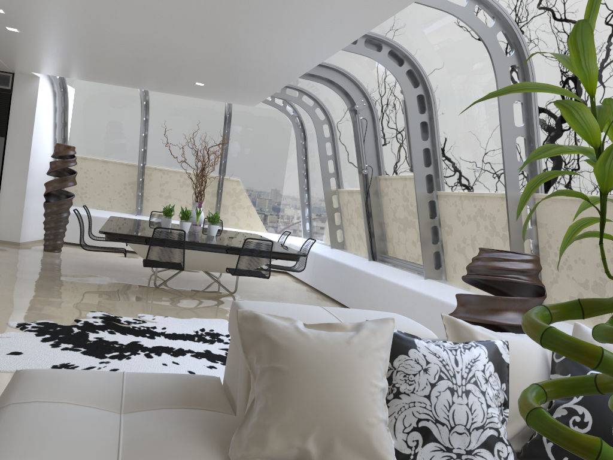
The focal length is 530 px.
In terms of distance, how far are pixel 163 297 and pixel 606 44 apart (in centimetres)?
522

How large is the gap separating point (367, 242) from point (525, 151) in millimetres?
3255

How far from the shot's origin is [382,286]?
6.50 m

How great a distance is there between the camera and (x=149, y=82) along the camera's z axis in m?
8.11

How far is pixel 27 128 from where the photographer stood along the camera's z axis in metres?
9.05

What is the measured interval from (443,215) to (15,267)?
5.61m

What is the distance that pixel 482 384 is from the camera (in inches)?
76.5

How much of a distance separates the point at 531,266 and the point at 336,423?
7.88ft

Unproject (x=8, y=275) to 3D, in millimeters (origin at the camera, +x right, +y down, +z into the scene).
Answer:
(-3657, 561, 6506)

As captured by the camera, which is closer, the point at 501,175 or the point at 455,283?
the point at 501,175

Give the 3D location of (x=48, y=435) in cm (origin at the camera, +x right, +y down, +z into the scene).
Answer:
(-83, 66, 171)

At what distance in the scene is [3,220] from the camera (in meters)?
9.09

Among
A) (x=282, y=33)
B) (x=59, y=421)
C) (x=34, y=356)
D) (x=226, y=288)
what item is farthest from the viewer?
(x=226, y=288)

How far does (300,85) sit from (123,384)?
270 inches

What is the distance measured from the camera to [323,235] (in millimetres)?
10252

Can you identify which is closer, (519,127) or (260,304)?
(260,304)

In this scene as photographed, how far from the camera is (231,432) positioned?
1940mm

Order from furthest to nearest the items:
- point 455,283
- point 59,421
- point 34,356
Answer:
1. point 455,283
2. point 34,356
3. point 59,421

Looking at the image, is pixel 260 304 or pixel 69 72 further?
pixel 69 72

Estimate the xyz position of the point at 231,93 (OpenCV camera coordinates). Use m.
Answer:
(-1.13, -2.07, 8.08)

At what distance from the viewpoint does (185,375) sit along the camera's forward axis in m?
2.47

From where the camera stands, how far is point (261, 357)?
188 cm

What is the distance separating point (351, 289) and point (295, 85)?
134 inches
